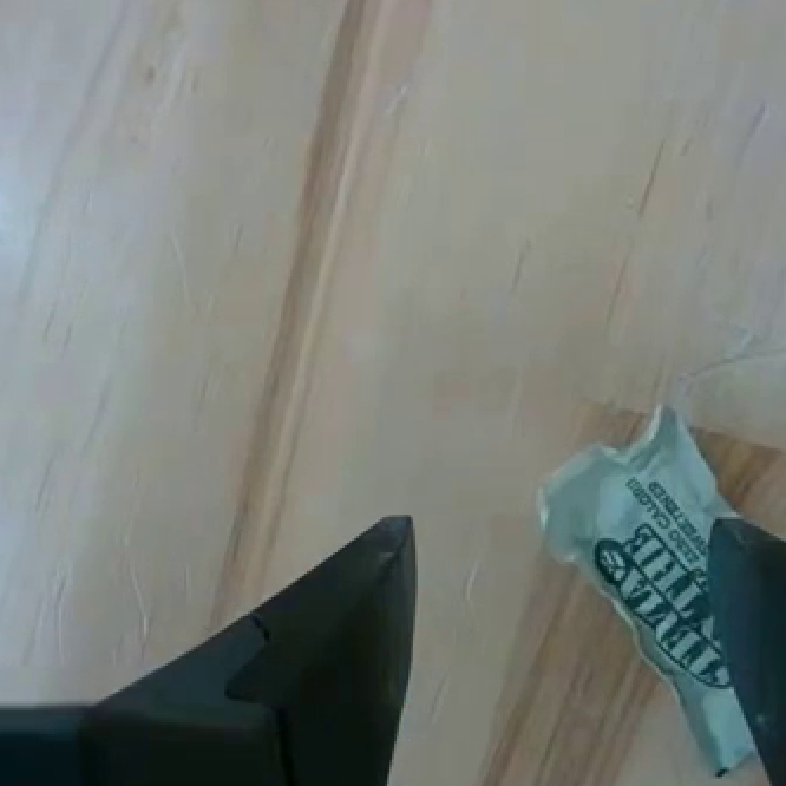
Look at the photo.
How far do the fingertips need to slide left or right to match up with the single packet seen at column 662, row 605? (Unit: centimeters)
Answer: Maybe 1.7 centimeters to the right.
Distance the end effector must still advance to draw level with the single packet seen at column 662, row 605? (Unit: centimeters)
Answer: It's 1.1 centimeters.
